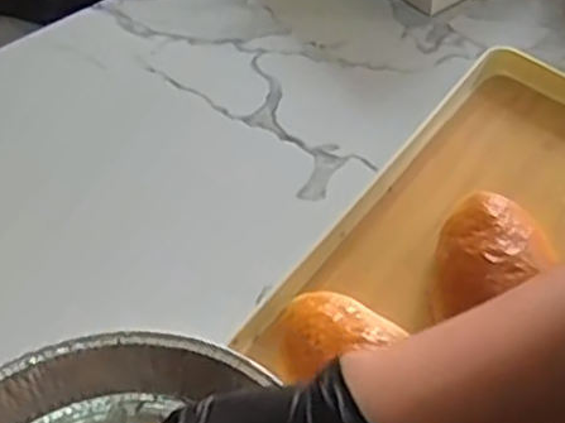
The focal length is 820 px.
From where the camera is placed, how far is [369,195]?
0.582m

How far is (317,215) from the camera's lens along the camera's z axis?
580 mm

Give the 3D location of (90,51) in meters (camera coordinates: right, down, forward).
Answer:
(-0.156, -0.131, 0.670)

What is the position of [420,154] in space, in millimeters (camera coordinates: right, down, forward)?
(103, -42, 603)

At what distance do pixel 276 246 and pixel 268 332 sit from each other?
0.094 metres

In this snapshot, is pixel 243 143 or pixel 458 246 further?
pixel 243 143

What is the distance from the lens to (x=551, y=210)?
1.842 ft

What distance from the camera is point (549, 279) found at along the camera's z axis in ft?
1.199

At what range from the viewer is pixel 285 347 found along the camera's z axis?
49.1 centimetres

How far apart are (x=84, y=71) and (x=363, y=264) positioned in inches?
11.21

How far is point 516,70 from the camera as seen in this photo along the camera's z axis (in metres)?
0.619

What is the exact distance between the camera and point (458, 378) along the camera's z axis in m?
0.348

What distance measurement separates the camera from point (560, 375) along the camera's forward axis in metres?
0.344

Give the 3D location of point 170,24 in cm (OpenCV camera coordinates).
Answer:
(-9.5, -15.8, 68.7)

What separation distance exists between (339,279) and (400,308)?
0.042m

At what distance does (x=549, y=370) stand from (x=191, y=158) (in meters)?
0.350

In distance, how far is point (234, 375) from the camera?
453mm

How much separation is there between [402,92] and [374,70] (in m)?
0.030

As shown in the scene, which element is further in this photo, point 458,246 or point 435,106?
point 435,106

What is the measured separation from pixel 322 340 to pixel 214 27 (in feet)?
1.037
